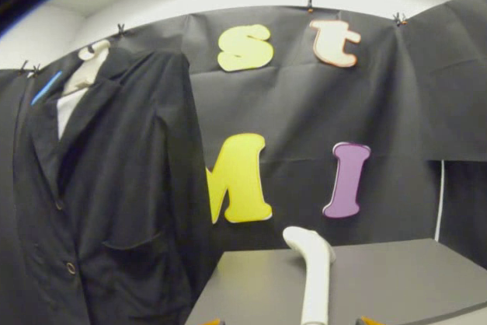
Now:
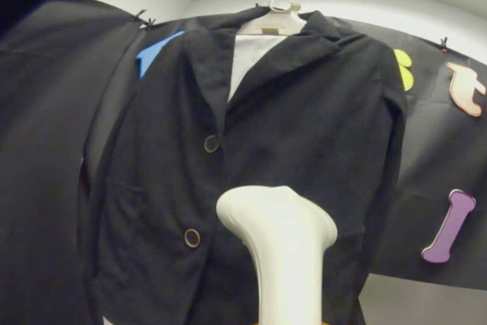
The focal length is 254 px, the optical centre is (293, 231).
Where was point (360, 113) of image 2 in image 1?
[136, 141]
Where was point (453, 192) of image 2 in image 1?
[336, 146]
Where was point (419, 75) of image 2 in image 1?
[280, 42]
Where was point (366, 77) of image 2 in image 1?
[143, 103]
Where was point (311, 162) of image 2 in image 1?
[112, 197]
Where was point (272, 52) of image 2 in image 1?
[72, 114]
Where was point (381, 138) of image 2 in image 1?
[155, 155]
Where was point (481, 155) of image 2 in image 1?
[364, 102]
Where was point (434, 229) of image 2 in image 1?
[329, 185]
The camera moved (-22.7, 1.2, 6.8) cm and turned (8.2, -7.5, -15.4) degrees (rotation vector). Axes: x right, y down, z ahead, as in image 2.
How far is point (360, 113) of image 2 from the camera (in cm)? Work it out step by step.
Same point in image 1: (136, 141)
Lens distortion: too large to triangulate
Depth by eye ≈ 27.7 cm
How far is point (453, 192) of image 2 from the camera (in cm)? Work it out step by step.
Same point in image 1: (336, 146)
Lens distortion: too large to triangulate
Depth by eye ≈ 74.1 cm
